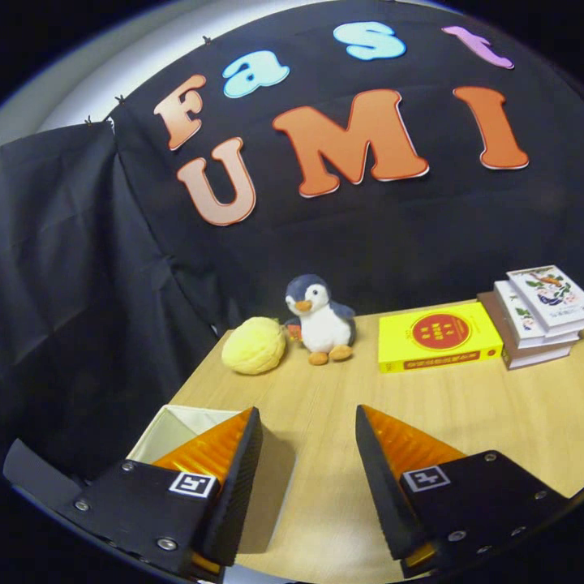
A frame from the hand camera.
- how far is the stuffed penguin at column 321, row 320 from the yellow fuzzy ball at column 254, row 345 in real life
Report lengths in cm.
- About 17.2 centimeters.
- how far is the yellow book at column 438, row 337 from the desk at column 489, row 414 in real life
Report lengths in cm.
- About 22.7 centimeters.
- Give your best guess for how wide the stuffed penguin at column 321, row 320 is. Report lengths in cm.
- Best guess: 12.7 centimeters.
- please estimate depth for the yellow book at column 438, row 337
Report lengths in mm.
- Somewhere near 514 millimeters.
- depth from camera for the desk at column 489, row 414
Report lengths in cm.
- Maybe 33.4 centimeters.
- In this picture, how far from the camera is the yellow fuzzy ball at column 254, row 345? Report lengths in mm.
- That's 612 millimeters.
